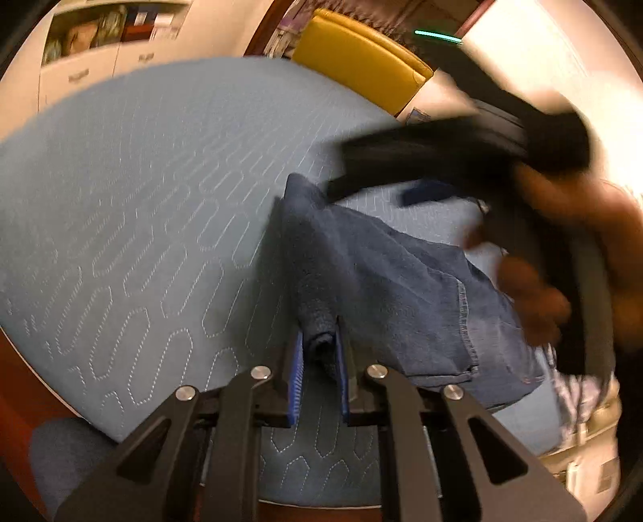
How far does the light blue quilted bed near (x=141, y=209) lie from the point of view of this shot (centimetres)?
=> 17.9 cm.
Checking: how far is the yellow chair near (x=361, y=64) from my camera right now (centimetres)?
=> 109.8 cm.
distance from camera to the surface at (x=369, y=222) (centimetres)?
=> 30.3 cm.
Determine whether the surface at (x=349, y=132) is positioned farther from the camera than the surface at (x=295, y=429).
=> Yes.
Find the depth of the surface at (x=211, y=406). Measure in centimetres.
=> 6.4 cm.
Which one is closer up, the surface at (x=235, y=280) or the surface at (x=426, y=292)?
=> The surface at (x=235, y=280).
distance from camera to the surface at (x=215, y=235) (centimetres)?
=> 20.9 cm.
